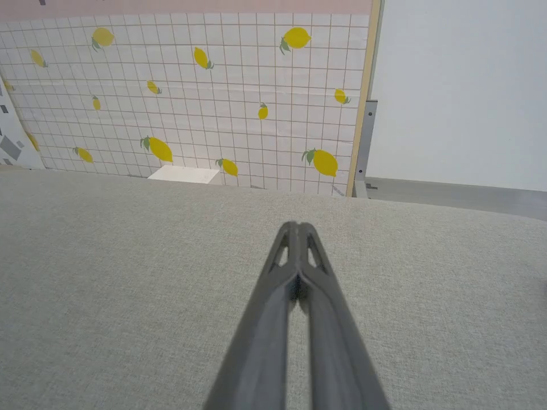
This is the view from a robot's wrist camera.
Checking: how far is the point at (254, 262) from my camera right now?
0.295 m
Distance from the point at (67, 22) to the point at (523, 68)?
1.418 m
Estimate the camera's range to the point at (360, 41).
0.722 m
